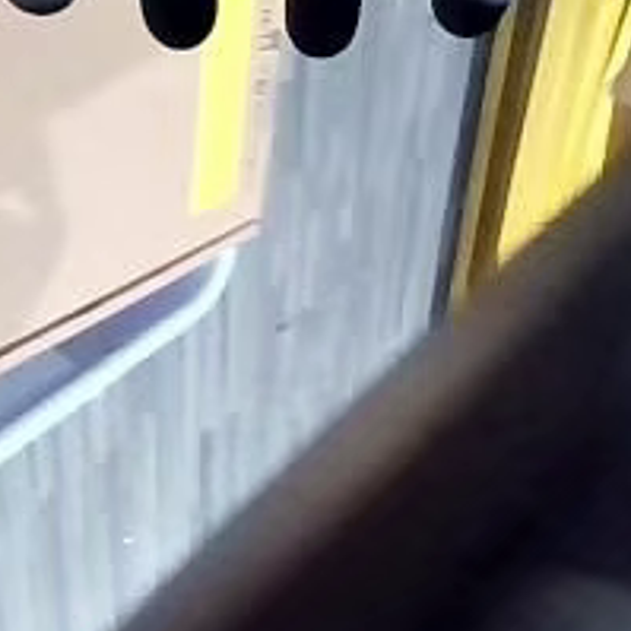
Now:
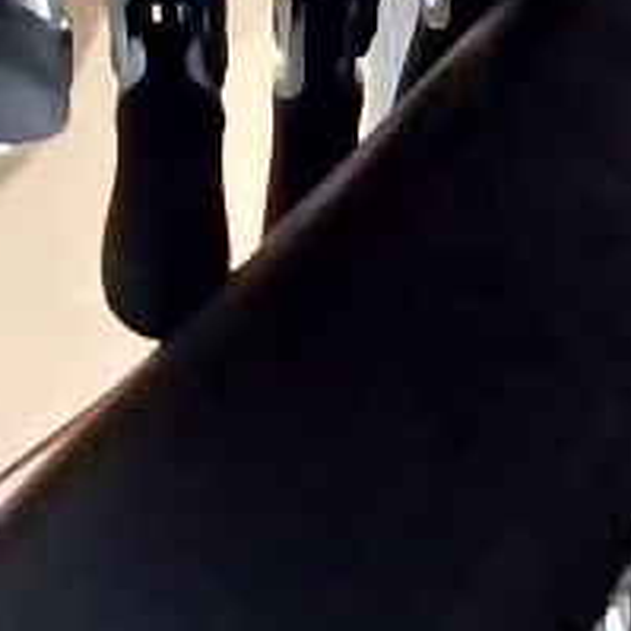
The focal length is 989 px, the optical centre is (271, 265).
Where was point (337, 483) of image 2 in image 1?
moved
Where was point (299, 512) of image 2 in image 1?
moved
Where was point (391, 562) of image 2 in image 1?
moved
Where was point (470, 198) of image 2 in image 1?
moved
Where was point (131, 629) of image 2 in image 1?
moved
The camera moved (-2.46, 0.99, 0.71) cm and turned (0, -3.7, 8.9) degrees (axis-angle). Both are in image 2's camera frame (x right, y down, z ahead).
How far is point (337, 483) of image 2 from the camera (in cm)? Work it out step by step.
Same point in image 1: it moved, so can't triangulate
Estimated depth ≈ 8.1 cm
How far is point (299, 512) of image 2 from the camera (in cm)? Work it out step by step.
Same point in image 1: it moved, so can't triangulate
Estimated depth ≈ 8.0 cm
